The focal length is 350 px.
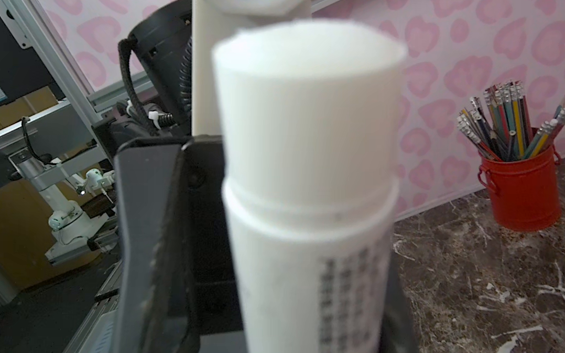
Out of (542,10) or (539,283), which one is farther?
(542,10)

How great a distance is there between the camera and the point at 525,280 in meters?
0.434

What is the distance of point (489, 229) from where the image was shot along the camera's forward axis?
529mm

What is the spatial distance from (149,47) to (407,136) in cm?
57.2

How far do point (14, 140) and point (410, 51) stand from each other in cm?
77.9

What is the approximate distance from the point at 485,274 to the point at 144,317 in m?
0.515

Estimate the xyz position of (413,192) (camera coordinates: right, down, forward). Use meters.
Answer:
(0.274, 0.031, 0.713)

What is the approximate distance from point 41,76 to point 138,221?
829mm

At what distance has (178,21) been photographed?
18.8cm

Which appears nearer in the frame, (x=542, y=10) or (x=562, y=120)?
(x=562, y=120)

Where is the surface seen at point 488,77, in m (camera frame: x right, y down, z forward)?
(0.382, -0.171, 0.615)

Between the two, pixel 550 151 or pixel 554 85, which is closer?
pixel 550 151

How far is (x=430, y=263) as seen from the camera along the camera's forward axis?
0.528 m

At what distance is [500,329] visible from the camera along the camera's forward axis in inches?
15.70

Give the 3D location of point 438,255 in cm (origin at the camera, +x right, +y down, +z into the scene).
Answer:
(24.4, 11.5, 53.2)

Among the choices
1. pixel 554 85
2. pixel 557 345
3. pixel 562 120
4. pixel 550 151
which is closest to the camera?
pixel 557 345

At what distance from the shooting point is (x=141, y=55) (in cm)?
19.7

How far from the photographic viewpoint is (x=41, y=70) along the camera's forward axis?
75.2 cm

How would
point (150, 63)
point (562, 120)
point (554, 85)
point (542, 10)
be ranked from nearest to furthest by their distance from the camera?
point (150, 63) < point (562, 120) < point (542, 10) < point (554, 85)

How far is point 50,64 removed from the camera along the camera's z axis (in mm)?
624

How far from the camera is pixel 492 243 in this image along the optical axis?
504 millimetres

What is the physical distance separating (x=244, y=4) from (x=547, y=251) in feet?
1.722

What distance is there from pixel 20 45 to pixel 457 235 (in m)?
0.867
